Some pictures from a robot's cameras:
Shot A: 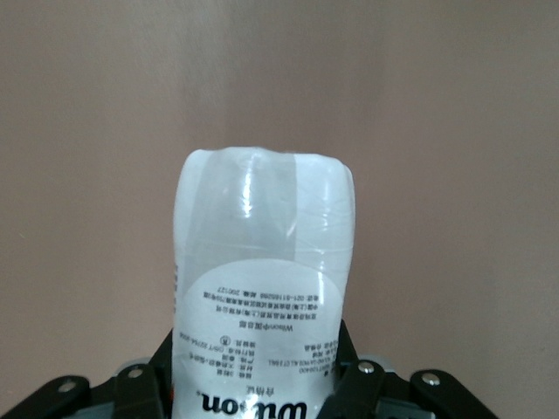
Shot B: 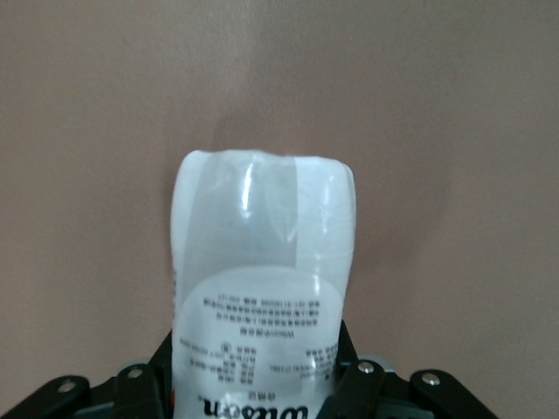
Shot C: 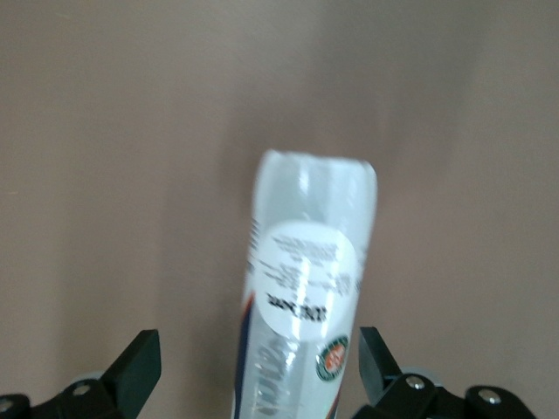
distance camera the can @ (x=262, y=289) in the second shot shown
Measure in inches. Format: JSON {"answer_in": 4.2}
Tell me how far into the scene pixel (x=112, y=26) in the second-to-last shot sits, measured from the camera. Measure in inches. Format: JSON {"answer_in": 6.4}
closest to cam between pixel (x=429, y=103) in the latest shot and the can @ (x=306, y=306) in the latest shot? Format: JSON {"answer": "can @ (x=306, y=306) in the latest shot"}
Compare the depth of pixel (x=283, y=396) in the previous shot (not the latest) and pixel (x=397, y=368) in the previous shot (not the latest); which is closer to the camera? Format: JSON {"answer": "pixel (x=283, y=396) in the previous shot (not the latest)"}
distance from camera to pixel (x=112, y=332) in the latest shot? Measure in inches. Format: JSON {"answer_in": 10.9}
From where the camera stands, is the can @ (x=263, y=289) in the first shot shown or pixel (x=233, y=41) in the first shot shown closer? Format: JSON {"answer": "can @ (x=263, y=289) in the first shot shown"}
